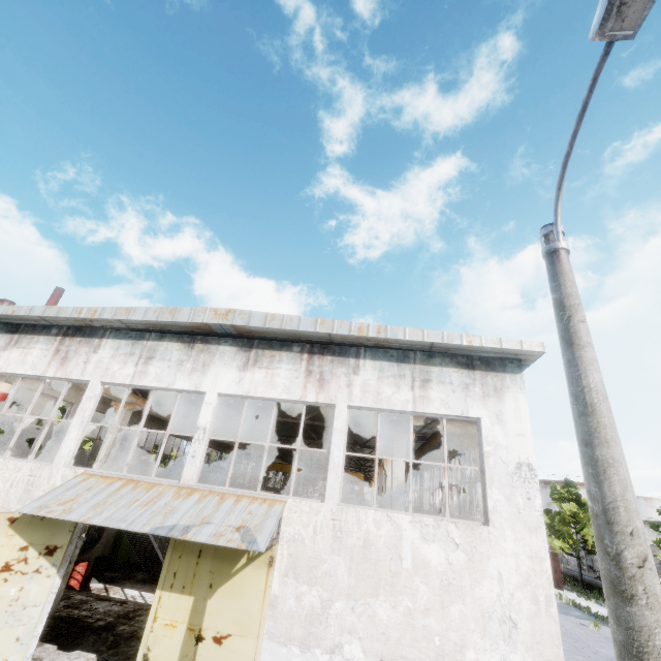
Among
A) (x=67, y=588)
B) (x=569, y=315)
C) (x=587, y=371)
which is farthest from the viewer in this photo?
(x=67, y=588)

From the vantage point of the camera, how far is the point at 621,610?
249 centimetres

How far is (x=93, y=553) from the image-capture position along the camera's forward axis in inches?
685

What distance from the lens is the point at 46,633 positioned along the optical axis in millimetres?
10906

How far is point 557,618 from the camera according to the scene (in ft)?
23.7

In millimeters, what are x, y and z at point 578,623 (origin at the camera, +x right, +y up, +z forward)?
(16335, -19255, 21734)

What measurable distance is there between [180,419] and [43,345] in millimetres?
8960

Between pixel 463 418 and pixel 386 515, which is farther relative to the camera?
pixel 463 418

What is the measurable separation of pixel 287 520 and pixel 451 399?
5553mm

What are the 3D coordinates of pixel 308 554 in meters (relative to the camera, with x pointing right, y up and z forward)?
(-0.55, -5.53, 8.18)

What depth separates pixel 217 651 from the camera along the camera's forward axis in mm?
7504

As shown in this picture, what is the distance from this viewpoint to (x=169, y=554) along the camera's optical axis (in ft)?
27.8

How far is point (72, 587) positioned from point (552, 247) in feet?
72.1

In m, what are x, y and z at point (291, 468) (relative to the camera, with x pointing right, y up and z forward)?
(-3.30, -11.75, 28.17)

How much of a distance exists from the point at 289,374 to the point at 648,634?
8794 millimetres

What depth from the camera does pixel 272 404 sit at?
20.3m

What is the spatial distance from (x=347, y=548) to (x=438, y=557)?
2.18m

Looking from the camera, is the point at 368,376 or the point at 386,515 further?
the point at 368,376

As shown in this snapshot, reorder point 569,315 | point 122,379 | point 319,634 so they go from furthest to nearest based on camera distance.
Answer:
1. point 122,379
2. point 319,634
3. point 569,315

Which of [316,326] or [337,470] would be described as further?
[316,326]

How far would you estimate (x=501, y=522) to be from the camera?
809 centimetres

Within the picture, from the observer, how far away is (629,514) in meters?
2.69

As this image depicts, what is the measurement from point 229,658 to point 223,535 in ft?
9.33
